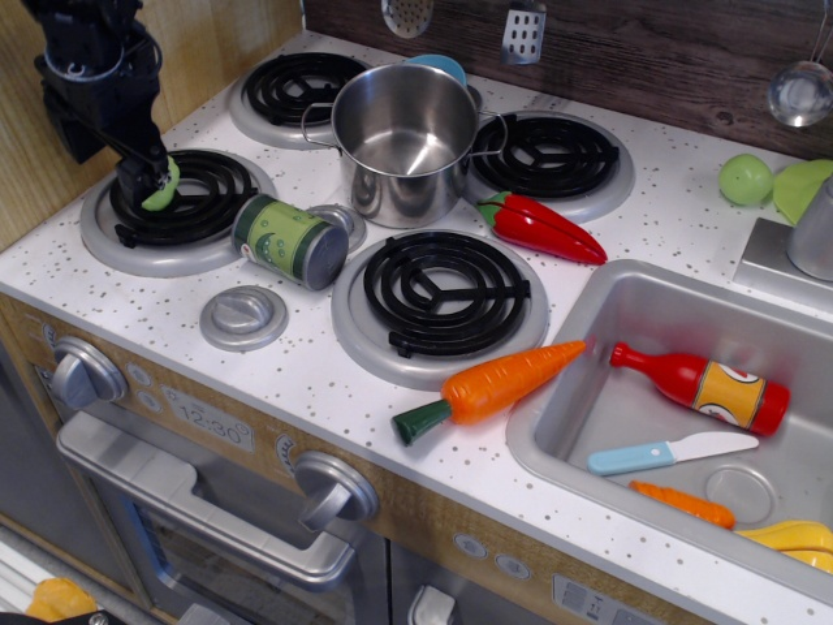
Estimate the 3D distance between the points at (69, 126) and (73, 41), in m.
0.107
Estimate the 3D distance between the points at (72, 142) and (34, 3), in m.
0.127
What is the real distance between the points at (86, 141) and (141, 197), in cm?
6.7
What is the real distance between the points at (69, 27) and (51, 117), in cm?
11.2
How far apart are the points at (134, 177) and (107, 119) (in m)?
0.036
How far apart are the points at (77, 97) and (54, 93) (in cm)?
4.4
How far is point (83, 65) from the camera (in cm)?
41.5
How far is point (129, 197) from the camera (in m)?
0.498
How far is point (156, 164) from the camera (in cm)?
45.6
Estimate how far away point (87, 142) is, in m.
0.520
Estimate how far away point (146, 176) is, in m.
0.476
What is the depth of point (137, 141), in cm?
45.7
